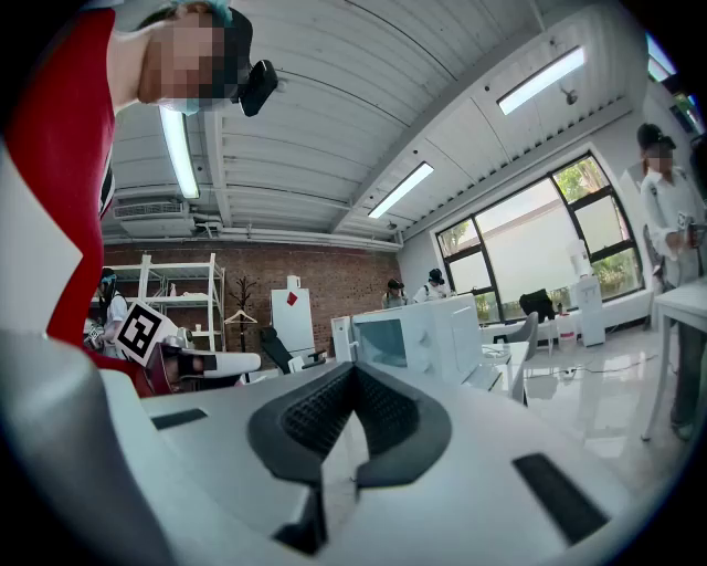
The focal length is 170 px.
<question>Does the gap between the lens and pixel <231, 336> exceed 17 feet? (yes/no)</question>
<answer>No.</answer>
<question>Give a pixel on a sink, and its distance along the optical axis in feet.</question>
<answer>Not found.</answer>
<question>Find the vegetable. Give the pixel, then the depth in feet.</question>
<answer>Not found.</answer>
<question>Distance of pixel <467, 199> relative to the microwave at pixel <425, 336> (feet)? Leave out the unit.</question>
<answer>10.7</answer>
